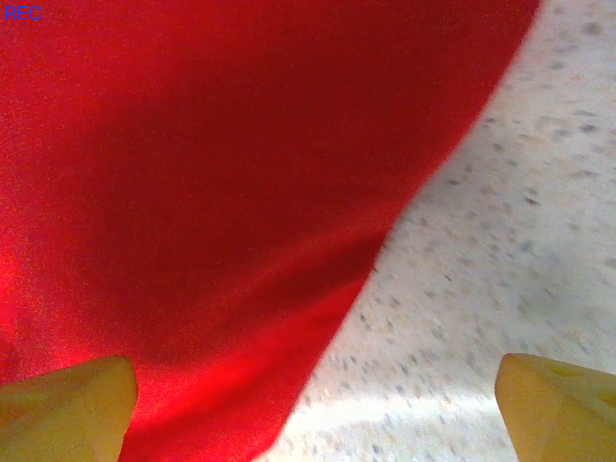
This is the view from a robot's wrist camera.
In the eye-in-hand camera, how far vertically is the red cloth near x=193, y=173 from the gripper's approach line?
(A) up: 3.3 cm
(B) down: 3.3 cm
A
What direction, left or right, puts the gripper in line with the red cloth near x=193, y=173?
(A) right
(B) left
B
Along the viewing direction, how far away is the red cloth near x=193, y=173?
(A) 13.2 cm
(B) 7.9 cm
A
